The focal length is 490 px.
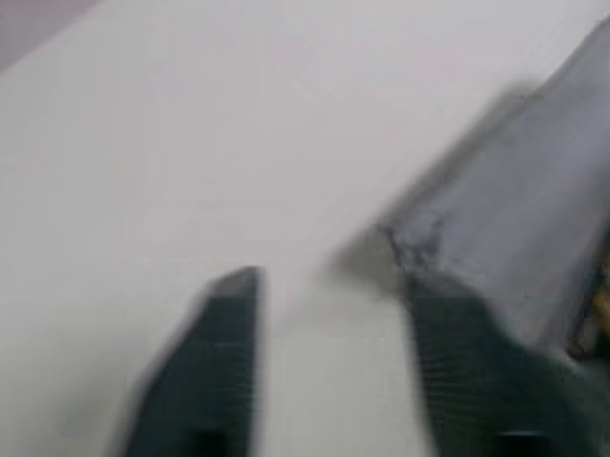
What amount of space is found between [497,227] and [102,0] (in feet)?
1.14

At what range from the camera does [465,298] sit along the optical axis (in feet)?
0.27

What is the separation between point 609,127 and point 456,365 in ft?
0.71

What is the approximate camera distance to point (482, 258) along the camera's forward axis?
211mm

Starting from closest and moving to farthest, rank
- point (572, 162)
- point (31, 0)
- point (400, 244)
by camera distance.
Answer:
point (400, 244)
point (572, 162)
point (31, 0)

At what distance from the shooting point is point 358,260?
212mm

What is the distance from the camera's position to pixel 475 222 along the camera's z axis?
0.22 meters

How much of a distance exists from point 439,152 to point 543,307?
87 mm

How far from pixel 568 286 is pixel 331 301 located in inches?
3.76

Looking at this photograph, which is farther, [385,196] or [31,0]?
[31,0]

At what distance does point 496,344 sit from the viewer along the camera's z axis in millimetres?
71

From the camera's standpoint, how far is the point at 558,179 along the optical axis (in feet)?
0.74

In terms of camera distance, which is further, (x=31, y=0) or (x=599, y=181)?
(x=31, y=0)

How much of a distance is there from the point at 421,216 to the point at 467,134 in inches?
3.10

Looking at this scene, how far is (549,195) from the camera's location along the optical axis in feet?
0.73

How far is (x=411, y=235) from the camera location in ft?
0.60

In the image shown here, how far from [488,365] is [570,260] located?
0.16 meters

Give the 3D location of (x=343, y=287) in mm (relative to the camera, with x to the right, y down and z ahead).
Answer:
(16, 24, 203)

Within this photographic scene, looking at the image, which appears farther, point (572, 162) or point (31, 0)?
point (31, 0)

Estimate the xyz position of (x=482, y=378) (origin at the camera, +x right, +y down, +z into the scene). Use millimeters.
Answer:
(23, 20, 65)

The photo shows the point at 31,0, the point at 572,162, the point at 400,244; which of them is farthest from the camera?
the point at 31,0

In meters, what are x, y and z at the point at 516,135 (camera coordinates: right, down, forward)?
(0.099, -0.043, 0.235)

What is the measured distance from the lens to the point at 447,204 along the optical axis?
0.21 meters
